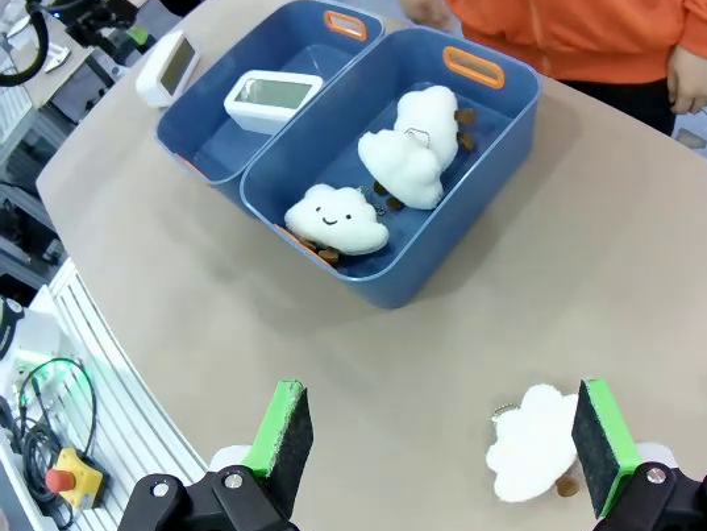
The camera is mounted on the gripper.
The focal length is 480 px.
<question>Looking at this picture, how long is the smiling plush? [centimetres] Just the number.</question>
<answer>10.0</answer>
